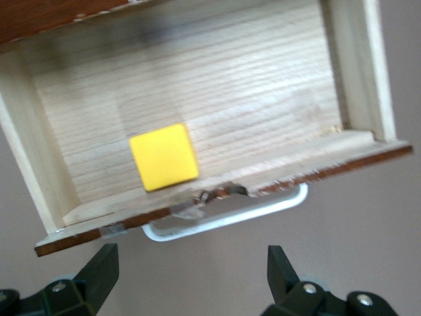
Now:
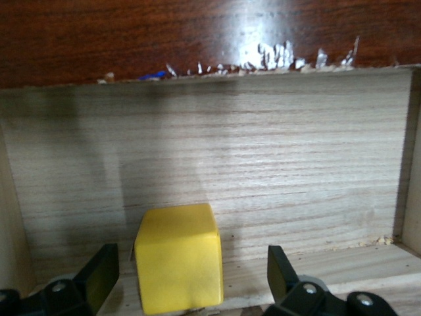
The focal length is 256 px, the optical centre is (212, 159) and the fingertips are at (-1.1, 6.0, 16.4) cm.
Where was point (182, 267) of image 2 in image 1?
[164, 152]
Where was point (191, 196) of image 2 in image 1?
[171, 119]
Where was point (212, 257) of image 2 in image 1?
[183, 141]
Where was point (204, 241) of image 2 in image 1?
[175, 130]
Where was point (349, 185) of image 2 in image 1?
[291, 88]
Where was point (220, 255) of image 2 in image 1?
[189, 140]
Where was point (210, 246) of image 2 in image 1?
[180, 133]
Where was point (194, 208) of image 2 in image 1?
[173, 125]
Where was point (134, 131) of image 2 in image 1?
[122, 80]
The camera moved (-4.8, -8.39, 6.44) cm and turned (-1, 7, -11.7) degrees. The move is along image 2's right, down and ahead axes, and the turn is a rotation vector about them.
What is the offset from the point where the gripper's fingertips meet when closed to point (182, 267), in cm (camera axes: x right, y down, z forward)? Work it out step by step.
In image 1: (164, 152)
Lens distortion: small
Without the rotation = (164, 152) rotated by (1, -7, 11.7) degrees = (134, 134)
Disparity in y = 134 − 267 = -133 px
Pixels from centre = 134 − 159 = -25 px
Depth = (focal length × move down − pixels from centre × move ahead) ÷ disparity = (256 × (-8.39) − (-25) × 6.44) ÷ (-133) = (-2147.84 − (-161)) ÷ (-133) = -1986.84 ÷ (-133) = 14.9 cm
Right of the camera = (x − centre x) × depth ÷ focal length = (182 − 212) × 14.9 ÷ 256 = -1.7 cm
Down from the camera = (y − centre y) × depth ÷ focal length = (267 − 159) × 14.9 ÷ 256 = 6.3 cm
From the fingertips = (right, down, depth) − fingertips = (-1.7, 6.3, 14.9) − (-1.1, 6.0, 16.4) = (-0.6, 0.3, -1.5) cm
If I closed now, would that point be between the fingertips? yes
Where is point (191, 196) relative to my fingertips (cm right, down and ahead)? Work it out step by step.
In image 1: (171, 119)
Lens distortion: small
Without the rotation = (171, 119) rotated by (1, -7, 11.7) degrees = (148, 102)
Disparity in y = 102 − 196 = -94 px
Pixels from centre = 102 − 159 = -57 px
Depth = (focal length × move down − pixels from centre × move ahead) ÷ disparity = (256 × (-8.39) − (-57) × 6.44) ÷ (-94) = (-2147.84 − (-367.08)) ÷ (-94) = -1780.76 ÷ (-94) = 18.9 cm
Right of the camera = (x − centre x) × depth ÷ focal length = (191 − 212) × 18.9 ÷ 256 = -1.6 cm
Down from the camera = (y − centre y) × depth ÷ focal length = (196 − 159) × 18.9 ÷ 256 = 2.7 cm
From the fingertips = (right, down, depth) − fingertips = (-1.6, 2.7, 18.9) − (-1.1, 6.0, 16.4) = (-0.5, -3.3, 2.5) cm
If I closed now, would that point be between the fingertips? no
